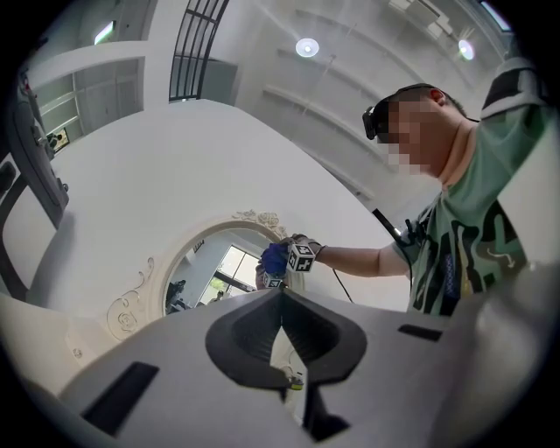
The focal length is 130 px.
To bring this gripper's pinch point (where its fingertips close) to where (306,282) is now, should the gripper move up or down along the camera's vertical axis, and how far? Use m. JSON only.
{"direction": "down", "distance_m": 0.214}

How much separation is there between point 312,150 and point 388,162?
281.5 cm

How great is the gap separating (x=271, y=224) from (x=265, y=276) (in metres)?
0.241

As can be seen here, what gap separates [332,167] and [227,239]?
5001mm

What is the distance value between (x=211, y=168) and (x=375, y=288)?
133.4 cm

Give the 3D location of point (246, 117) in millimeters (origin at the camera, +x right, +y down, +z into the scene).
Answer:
(-506, -1647, 1695)

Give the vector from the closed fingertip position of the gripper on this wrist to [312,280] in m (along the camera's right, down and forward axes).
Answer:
(0.151, 0.215, 0.472)

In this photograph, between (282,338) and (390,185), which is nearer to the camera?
(282,338)

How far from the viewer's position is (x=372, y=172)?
416.0 cm

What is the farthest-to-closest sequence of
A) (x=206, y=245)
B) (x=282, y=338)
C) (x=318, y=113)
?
(x=318, y=113)
(x=206, y=245)
(x=282, y=338)

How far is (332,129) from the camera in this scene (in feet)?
11.954

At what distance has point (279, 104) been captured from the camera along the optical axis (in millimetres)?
3451

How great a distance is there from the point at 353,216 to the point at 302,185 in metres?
0.531

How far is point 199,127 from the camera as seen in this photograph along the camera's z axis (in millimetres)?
1039

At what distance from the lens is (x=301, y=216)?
0.801m

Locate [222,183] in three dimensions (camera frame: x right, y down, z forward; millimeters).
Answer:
(-325, -233, 710)

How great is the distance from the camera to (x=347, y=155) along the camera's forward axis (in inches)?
160.55

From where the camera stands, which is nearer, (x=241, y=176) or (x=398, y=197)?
(x=241, y=176)

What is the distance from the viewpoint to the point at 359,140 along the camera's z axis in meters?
3.639

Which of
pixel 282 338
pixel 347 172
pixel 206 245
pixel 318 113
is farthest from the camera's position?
pixel 347 172

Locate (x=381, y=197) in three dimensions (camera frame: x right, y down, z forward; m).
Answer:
(4.037, -1.042, 4.417)

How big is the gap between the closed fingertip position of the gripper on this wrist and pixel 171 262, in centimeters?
47.5

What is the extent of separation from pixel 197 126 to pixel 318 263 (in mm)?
1638

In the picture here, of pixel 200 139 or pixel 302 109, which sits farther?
pixel 302 109

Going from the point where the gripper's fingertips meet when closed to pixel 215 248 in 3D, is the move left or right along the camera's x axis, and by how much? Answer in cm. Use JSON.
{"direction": "left", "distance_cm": 28.2}

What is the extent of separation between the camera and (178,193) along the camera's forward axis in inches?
21.96

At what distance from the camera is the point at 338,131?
144.21 inches
